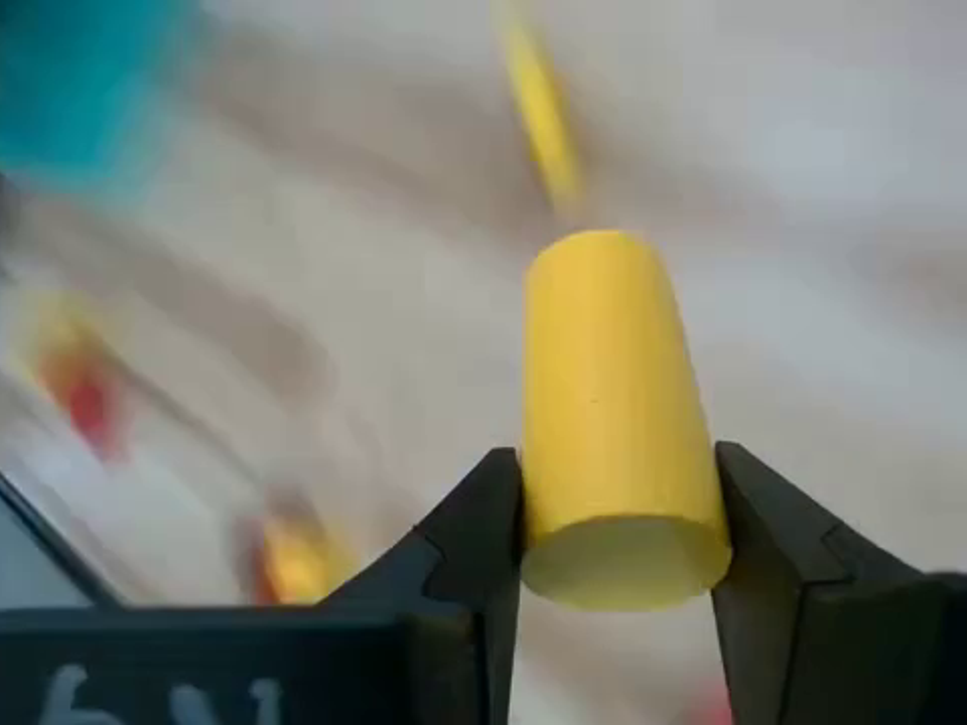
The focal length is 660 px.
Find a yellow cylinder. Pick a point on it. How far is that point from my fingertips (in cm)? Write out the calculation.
Where the fingertips would meet: at (593, 478), depth ≈ 10.9 cm
Yellow cylinder: at (627, 522), depth ≈ 8.9 cm
Forward = object depth − fingertip depth = 8.9 − 10.9 = -2.0 cm
Right of the fingertips ≈ 0.3 cm
Down from the fingertips ≈ 0.3 cm
Straight-line distance = √(forward² + right² + down²) = √((-2.0)² + 0.3² + 0.3²) = 2.0 cm
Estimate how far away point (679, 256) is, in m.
0.305
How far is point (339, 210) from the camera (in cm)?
39.7
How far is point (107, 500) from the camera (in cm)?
47.2
